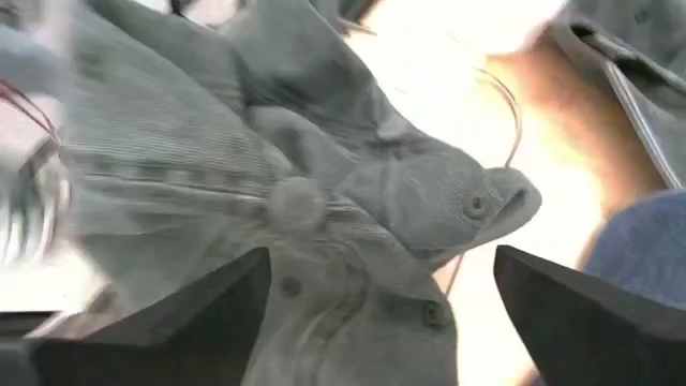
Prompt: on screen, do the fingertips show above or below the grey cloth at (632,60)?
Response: The fingertips appear below the grey cloth at (632,60) in the photo.

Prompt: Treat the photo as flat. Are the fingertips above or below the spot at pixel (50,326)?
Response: The fingertips appear above the spot at pixel (50,326) in the photo.

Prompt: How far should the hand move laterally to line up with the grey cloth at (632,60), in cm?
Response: About 19.1 cm right, I think.

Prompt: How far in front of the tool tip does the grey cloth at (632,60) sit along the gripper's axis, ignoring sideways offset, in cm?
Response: About 16.4 cm, forward only.

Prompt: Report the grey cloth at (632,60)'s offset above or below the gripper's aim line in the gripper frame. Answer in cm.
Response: The gripper should go 6.3 cm up.

